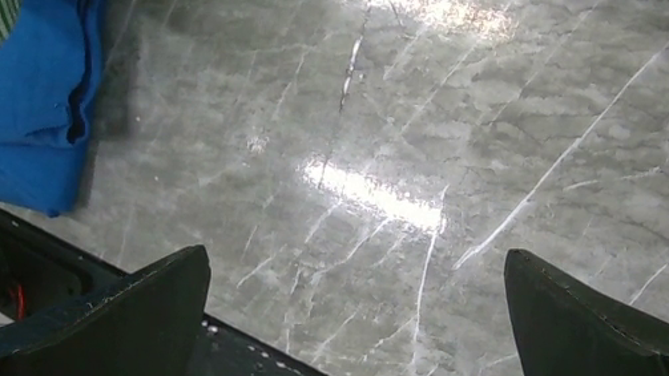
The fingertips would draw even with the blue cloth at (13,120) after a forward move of 195 millimetres.
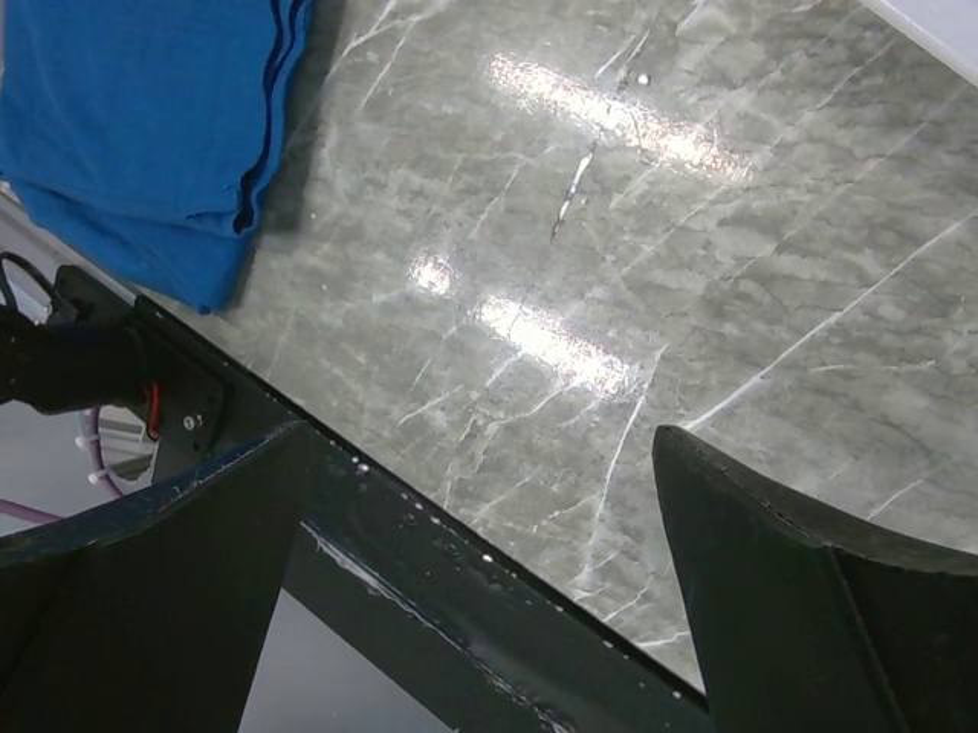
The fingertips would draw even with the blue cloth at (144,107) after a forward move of 287 millimetres.
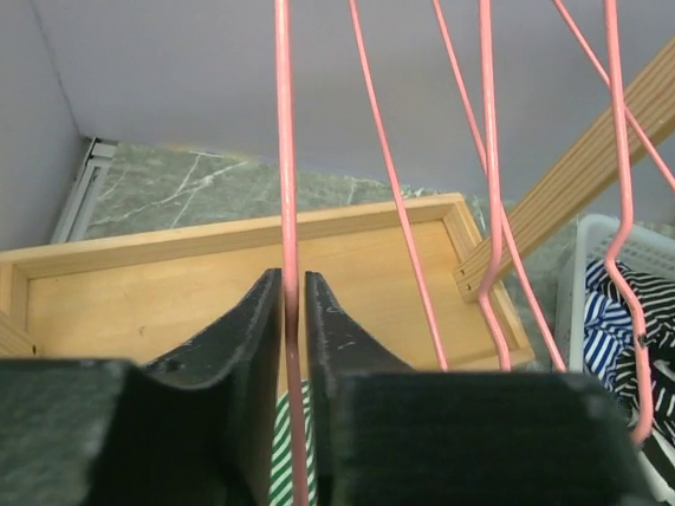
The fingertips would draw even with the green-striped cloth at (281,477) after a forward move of 8 millimetres.
